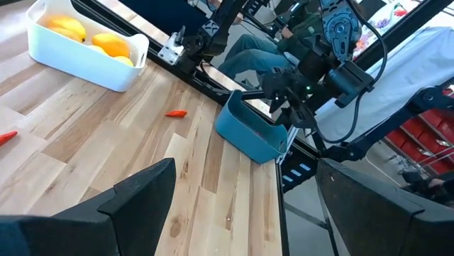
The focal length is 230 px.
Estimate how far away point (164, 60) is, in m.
0.637
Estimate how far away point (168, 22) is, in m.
1.505
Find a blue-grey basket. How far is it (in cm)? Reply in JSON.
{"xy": [257, 138], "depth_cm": 59.0}
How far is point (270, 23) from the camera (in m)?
1.759
